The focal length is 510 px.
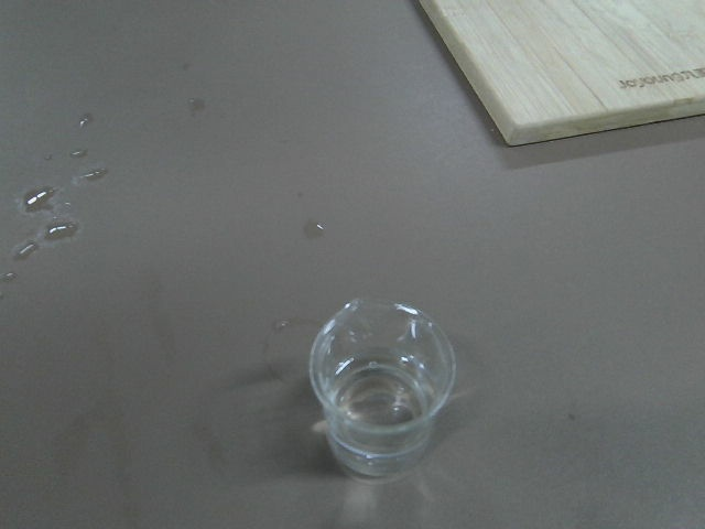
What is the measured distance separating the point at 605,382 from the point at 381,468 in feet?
0.366

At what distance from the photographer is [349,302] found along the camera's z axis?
26.1 cm

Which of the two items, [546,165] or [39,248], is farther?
[546,165]

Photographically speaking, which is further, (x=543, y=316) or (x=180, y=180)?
(x=180, y=180)

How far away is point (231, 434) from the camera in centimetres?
22.2

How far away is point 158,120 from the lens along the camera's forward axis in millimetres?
352

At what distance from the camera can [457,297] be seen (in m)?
0.263

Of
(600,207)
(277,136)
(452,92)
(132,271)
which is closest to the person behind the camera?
(132,271)

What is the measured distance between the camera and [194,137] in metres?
0.341

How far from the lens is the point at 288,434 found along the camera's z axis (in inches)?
8.72

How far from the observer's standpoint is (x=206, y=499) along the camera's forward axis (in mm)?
206

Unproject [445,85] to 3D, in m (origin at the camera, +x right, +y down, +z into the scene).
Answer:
(0.067, -0.130, 0.372)

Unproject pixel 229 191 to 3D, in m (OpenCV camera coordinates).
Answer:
(-0.076, -0.044, 0.310)

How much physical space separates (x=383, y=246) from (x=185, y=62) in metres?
0.235

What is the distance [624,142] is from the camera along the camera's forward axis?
332mm

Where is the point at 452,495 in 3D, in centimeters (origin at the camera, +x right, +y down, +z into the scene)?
(4.0, 9.4, 20.6)

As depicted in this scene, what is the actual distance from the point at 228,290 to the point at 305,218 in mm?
62

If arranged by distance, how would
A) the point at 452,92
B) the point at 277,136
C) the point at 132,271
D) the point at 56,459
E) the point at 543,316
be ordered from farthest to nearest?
the point at 452,92 > the point at 277,136 > the point at 132,271 > the point at 543,316 > the point at 56,459

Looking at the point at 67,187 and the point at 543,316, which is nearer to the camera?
the point at 543,316

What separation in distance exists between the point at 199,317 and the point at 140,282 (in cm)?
4.2

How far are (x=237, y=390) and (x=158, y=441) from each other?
0.039 meters

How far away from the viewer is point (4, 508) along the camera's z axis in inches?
8.06

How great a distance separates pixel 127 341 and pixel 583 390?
217 mm
